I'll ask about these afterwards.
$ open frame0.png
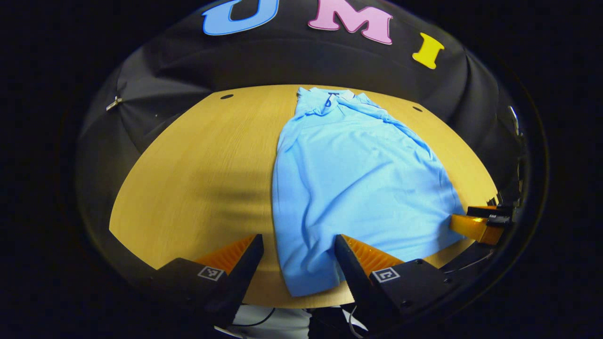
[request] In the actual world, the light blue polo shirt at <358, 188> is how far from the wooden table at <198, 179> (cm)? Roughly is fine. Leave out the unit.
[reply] 23
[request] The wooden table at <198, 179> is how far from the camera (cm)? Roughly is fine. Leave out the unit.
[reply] 19
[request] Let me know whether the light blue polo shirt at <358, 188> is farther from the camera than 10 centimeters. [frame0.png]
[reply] Yes
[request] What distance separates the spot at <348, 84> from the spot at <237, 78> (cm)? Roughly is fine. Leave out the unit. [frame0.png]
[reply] 48
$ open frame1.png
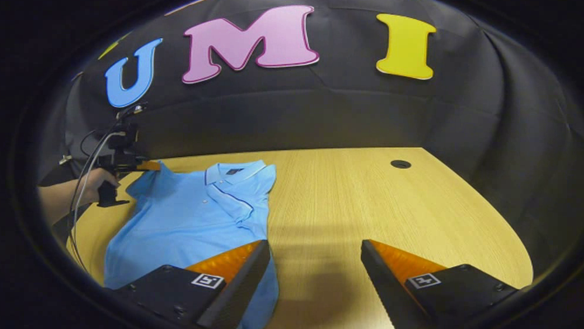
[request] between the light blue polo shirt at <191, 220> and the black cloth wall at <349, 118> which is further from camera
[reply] black cloth wall
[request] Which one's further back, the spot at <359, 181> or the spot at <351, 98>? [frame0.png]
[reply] spot at <351, 98>
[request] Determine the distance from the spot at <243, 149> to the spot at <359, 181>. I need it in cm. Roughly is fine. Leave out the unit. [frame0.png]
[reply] 19
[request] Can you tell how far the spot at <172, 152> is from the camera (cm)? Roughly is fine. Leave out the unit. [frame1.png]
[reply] 64
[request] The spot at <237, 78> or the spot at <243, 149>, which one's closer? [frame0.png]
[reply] spot at <243, 149>
